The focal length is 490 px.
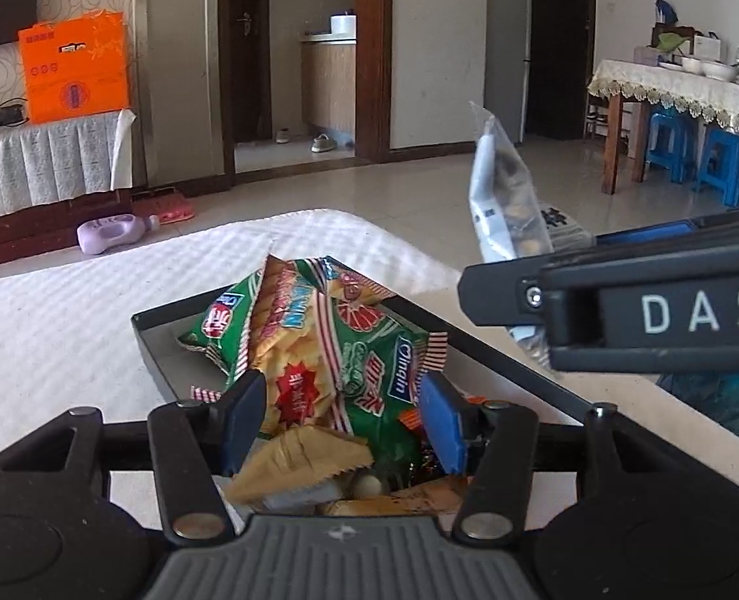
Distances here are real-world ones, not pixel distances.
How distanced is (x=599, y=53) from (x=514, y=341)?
4.459 metres

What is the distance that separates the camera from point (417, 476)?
21.3 centimetres

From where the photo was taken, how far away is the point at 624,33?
3.366m

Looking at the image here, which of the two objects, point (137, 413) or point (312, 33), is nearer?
point (137, 413)

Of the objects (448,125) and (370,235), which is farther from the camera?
(448,125)

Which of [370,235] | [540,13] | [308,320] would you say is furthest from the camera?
[540,13]

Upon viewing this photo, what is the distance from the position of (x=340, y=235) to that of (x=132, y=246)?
140.9 centimetres

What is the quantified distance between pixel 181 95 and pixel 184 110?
74mm

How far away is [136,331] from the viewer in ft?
0.968

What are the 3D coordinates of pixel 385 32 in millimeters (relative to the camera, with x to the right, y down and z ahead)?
(106, -1505, 2454)

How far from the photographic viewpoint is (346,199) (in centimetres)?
220.7

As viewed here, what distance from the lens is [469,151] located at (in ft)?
10.445

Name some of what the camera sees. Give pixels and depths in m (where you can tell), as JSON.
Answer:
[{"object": "black tray", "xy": [163, 354]}, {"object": "seed bag", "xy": [502, 198], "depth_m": 0.146}, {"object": "tan packet", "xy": [300, 459]}]

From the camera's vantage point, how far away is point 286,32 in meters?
3.290

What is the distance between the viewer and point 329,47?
311.1 centimetres

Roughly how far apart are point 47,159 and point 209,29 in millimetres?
991

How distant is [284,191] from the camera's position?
7.566ft

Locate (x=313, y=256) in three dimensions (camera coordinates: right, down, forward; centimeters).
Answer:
(-5.9, -4.6, 50.7)
